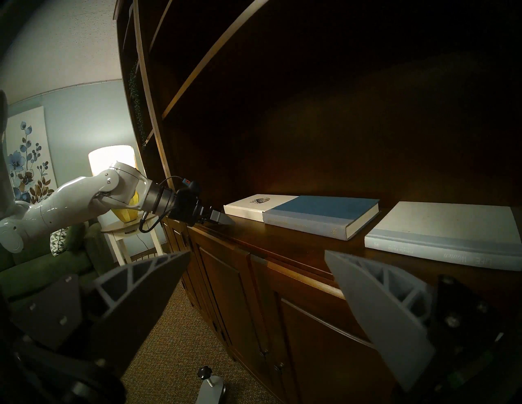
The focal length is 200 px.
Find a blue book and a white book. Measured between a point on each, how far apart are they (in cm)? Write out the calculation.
Blue book: pixel (330, 216), depth: about 40.0 cm
White book: pixel (426, 223), depth: about 29.2 cm
Difference in the image plane: about 13.1 cm
Depth difference = 40.0 - 29.2 = 10.8 cm
Distance = sqrt(difference in the image plane^2 + depth difference^2) = sqrt(13.1^2 + 10.8^2) = 17.0 cm
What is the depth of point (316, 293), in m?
0.282
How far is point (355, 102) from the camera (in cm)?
43.4
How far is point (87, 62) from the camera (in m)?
1.780
